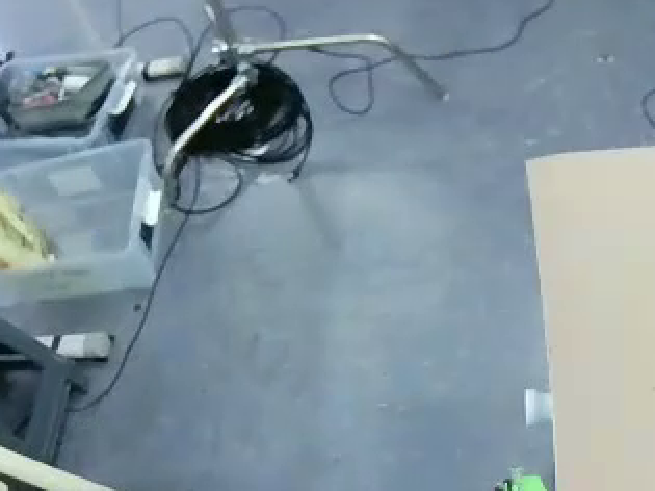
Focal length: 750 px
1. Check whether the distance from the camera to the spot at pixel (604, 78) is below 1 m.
no
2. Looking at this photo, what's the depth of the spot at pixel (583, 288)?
approximately 0.57 m
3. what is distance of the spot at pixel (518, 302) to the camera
approximately 1.56 m
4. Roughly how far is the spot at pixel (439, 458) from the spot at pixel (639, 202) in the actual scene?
approximately 0.93 m
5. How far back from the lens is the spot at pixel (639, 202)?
approximately 0.60 m
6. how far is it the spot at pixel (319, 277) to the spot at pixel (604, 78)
approximately 0.91 m
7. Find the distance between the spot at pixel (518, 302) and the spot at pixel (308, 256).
approximately 0.50 m
